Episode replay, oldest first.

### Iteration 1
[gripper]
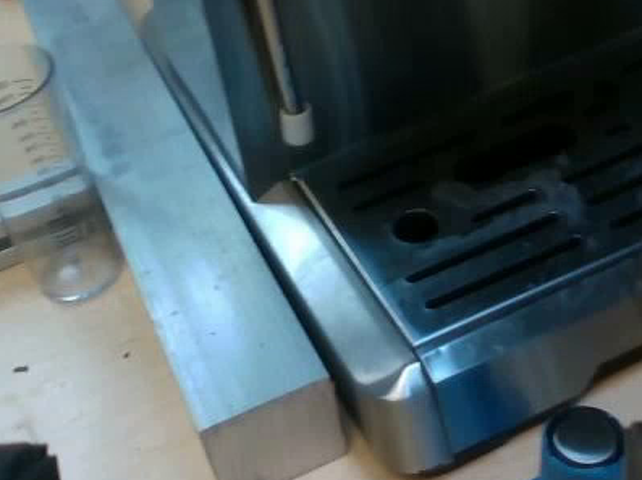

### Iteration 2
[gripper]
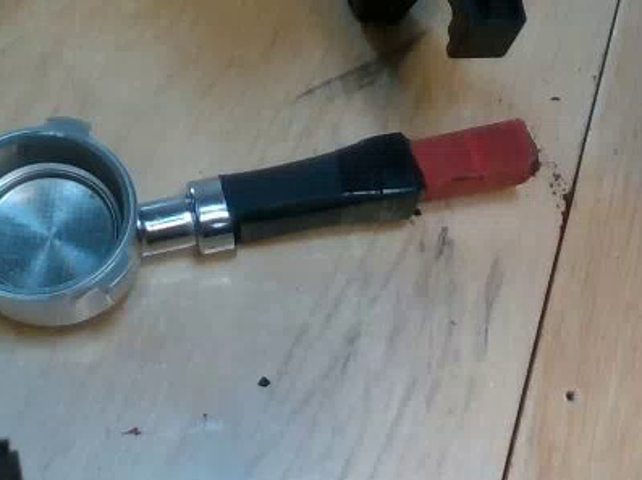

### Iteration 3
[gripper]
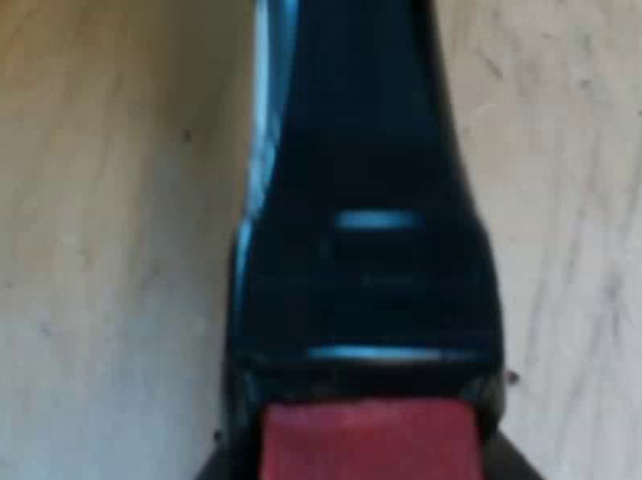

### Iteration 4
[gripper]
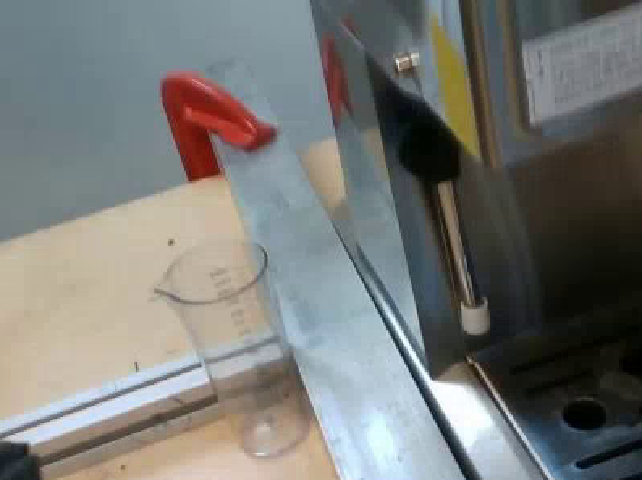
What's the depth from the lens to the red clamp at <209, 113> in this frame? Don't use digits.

Seven hundred twenty-seven millimetres.

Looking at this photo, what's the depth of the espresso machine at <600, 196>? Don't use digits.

Four hundred thirty-seven millimetres.

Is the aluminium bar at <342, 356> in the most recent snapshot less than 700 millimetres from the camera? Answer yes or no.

Yes.

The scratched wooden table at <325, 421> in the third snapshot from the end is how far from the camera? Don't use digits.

Three hundred thirty-three millimetres.

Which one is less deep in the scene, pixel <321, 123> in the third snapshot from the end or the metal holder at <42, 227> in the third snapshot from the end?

The metal holder at <42, 227> in the third snapshot from the end.

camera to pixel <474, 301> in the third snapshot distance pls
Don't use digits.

Ninety-six millimetres.

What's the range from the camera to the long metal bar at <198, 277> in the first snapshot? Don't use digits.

Three hundred ninety-six millimetres.

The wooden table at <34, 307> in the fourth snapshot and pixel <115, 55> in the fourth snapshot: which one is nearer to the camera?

The wooden table at <34, 307> in the fourth snapshot.

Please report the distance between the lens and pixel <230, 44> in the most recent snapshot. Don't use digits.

One thousand three hundred fifty millimetres.

